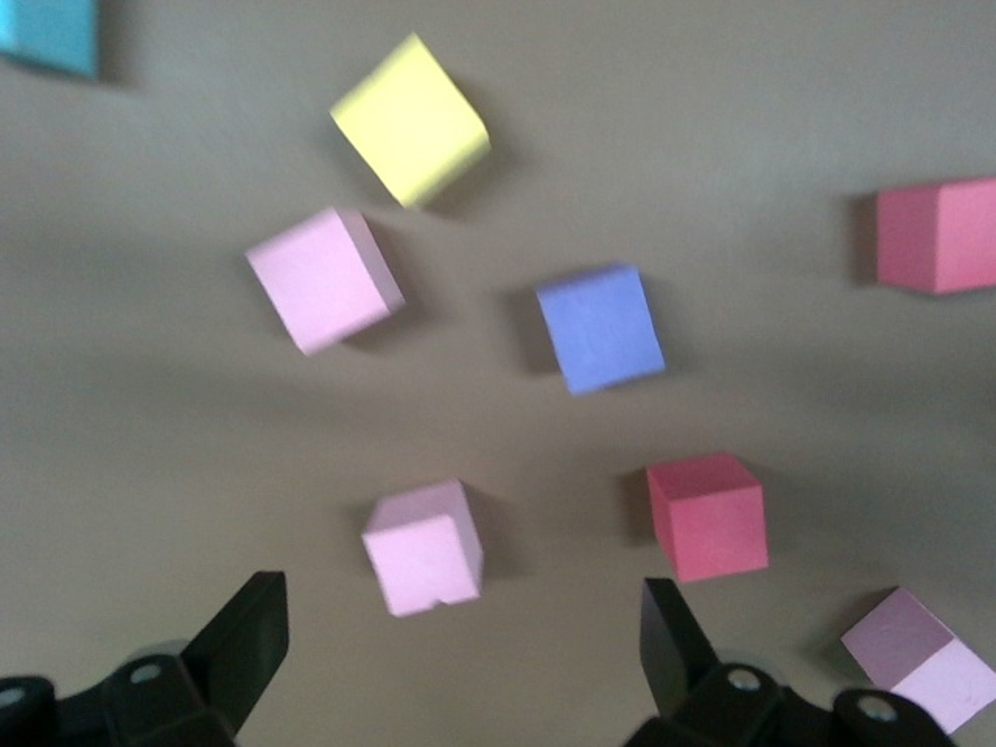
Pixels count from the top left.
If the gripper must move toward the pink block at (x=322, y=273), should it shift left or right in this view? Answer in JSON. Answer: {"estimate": "left"}
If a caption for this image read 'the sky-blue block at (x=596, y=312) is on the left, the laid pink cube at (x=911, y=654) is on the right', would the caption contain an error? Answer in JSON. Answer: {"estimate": "no"}
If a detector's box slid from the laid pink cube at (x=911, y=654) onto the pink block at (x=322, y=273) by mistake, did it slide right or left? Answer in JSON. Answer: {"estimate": "left"}
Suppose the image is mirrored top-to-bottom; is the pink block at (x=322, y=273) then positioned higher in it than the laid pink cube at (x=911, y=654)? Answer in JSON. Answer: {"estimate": "no"}
